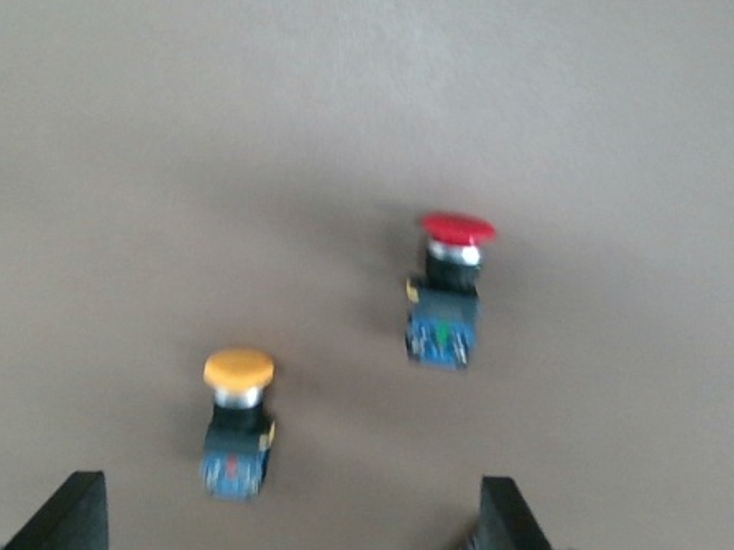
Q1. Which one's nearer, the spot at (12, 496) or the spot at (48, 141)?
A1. spot at (48, 141)

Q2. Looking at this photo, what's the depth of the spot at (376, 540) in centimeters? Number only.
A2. 40.2

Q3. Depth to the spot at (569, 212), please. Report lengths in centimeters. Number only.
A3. 35.1

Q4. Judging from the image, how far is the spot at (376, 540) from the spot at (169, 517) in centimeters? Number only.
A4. 13.3

